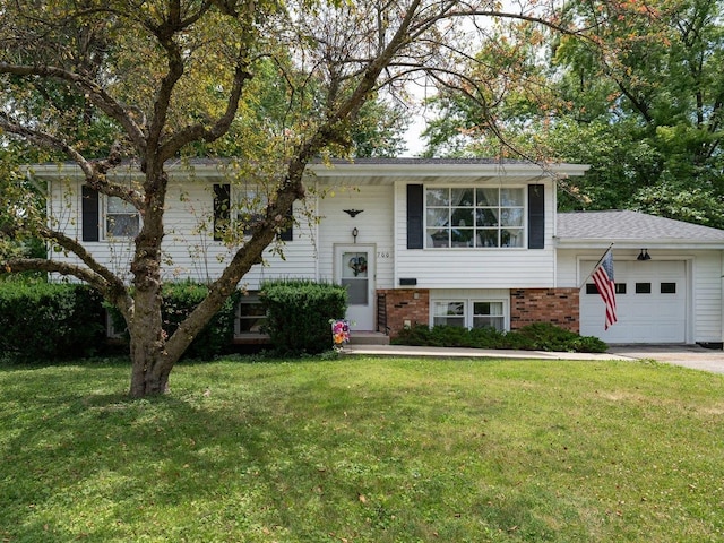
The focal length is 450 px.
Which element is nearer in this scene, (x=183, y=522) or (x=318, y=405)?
(x=183, y=522)

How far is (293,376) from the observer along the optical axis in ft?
22.7

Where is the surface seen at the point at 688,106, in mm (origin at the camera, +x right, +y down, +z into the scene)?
(12946, -6529, 18047)

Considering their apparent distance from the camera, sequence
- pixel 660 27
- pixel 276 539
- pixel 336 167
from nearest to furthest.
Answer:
1. pixel 276 539
2. pixel 660 27
3. pixel 336 167

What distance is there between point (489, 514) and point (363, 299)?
316 inches

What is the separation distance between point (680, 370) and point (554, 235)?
384 centimetres

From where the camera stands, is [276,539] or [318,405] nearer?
[276,539]

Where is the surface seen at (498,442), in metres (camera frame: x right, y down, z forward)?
(1.25, 1.57, 4.16)

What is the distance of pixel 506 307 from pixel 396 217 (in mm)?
3339

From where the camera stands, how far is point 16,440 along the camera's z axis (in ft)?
13.8

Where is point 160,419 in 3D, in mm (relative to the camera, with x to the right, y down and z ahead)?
(-2110, 1543, 4754)

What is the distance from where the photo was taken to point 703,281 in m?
10.9

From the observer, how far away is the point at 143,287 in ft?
17.6

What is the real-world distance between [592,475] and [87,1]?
6666 mm

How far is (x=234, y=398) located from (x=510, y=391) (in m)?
3.55

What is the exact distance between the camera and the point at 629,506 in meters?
3.10

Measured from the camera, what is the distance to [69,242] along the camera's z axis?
206 inches

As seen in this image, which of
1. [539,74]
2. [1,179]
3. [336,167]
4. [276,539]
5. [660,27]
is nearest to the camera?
[276,539]

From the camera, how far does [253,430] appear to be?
4496mm

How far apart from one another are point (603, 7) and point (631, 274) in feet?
23.2

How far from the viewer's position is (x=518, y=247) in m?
10.4

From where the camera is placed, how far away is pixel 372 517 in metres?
2.95

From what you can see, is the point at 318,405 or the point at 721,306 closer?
the point at 318,405
